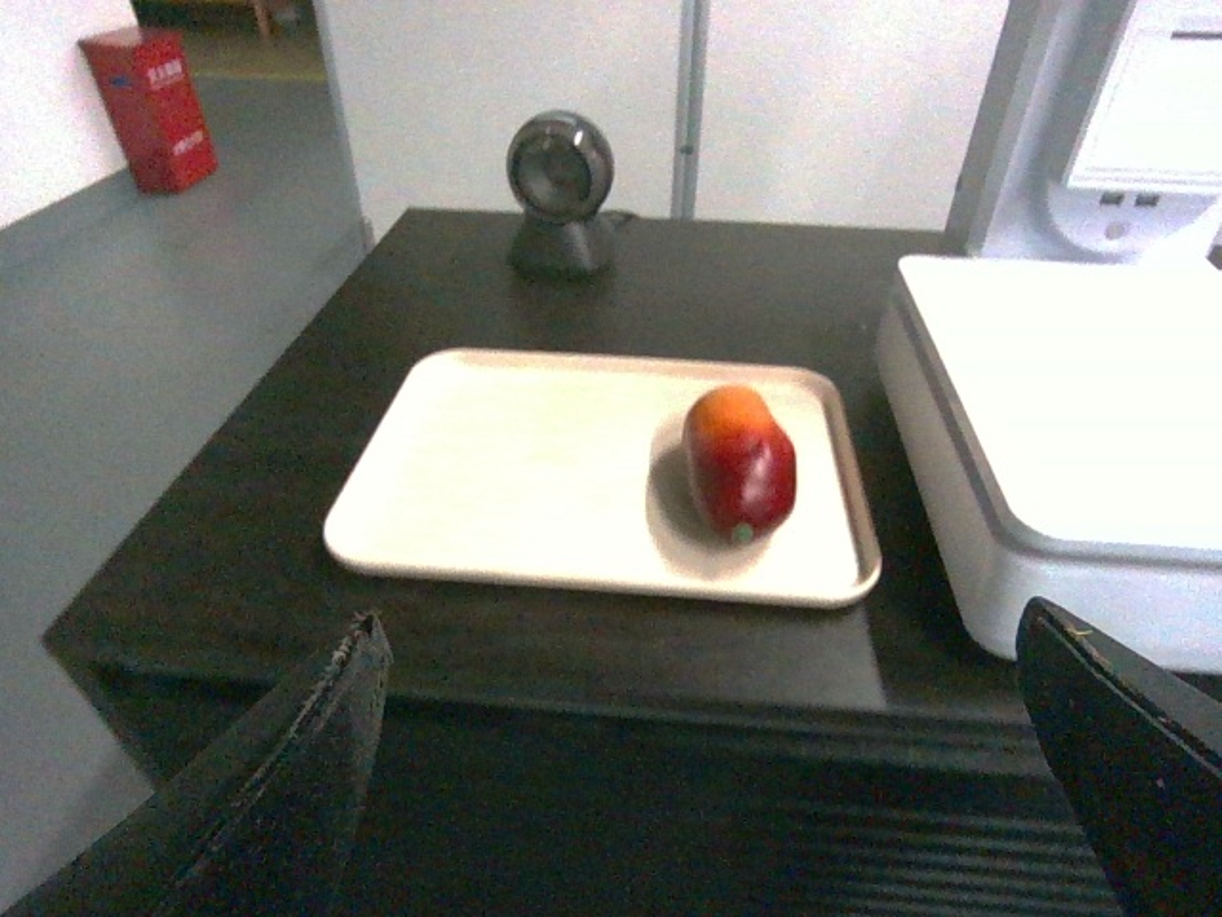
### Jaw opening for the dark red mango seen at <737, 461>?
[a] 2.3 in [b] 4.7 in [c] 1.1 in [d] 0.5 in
a

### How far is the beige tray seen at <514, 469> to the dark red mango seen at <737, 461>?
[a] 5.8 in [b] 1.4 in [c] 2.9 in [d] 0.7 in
a

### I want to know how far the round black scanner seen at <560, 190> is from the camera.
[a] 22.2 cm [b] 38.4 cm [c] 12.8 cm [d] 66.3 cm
d

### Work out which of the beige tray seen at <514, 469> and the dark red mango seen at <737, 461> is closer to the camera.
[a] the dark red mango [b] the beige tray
a

